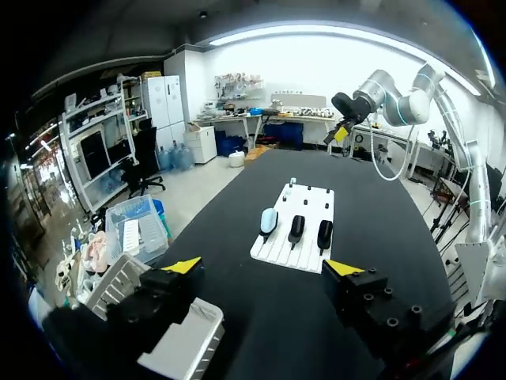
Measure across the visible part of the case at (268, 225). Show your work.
True size ≈ 6.3 cm
Edges: (267, 238), (270, 207)
Apparent size = √((270 − 267)² + (238 − 207)²) = 31 px
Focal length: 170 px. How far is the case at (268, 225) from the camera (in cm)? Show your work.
Depth = focal length × true size / apparent size = 170 × 6.3 / 31 = 34.5 cm
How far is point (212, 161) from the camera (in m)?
2.891
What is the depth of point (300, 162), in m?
0.721
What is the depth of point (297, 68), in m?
2.335
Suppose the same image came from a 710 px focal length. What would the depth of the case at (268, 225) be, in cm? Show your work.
Depth = focal length × true size / apparent size = 710 × 6.3 / 31 = 144.3 cm
